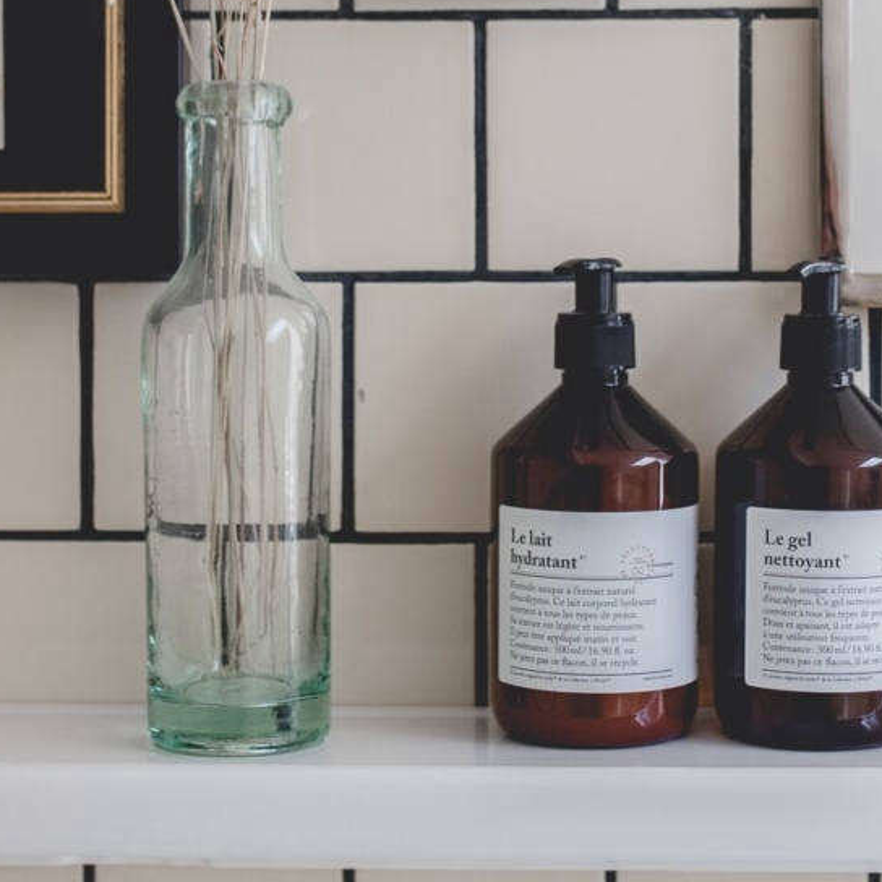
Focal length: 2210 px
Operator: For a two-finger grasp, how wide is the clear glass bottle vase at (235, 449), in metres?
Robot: about 0.068 metres
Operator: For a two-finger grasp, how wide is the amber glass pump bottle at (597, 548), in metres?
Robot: about 0.077 metres
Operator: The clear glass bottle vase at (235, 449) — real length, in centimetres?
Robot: about 25.6 centimetres
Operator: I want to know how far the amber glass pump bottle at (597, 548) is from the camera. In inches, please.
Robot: about 32.4 inches
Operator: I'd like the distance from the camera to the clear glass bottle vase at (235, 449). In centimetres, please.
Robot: about 83.7 centimetres
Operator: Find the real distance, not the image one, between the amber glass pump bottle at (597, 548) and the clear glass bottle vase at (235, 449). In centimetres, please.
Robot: about 14.1 centimetres
